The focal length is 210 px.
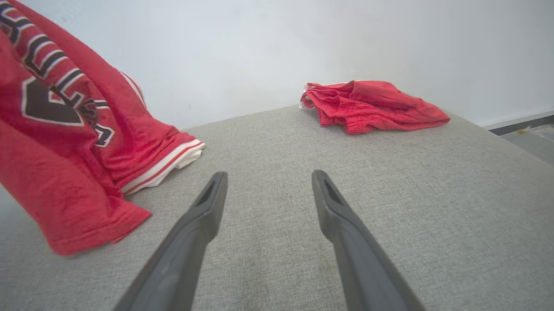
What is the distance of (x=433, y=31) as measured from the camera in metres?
0.534

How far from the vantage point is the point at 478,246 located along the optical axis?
151mm

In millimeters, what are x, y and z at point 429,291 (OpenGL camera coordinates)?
(99, -78, -134)

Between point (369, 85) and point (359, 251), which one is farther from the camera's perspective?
point (369, 85)

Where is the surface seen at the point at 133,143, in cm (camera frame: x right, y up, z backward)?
(-16.4, 3.3, -23.6)

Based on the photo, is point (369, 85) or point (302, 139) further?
point (302, 139)

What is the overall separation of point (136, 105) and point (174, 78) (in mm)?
331

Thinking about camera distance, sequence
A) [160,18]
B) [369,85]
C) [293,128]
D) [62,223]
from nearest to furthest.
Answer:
[62,223]
[369,85]
[293,128]
[160,18]

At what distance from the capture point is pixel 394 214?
0.184m

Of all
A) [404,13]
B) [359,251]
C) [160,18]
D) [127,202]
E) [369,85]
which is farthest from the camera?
[404,13]

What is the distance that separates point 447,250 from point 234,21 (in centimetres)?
55.7

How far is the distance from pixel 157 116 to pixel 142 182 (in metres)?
0.386

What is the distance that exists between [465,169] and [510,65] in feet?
2.392

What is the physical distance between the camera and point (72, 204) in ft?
0.579

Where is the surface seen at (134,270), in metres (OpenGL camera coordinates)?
(-0.121, -0.083, -0.173)

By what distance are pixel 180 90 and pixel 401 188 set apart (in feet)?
1.762

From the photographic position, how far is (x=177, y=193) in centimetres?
23.9

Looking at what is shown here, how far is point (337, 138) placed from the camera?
288 mm

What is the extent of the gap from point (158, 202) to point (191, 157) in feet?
0.257

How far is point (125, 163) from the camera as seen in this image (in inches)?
8.89

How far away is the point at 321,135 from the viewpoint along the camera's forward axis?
0.297m

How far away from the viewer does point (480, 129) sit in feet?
0.899
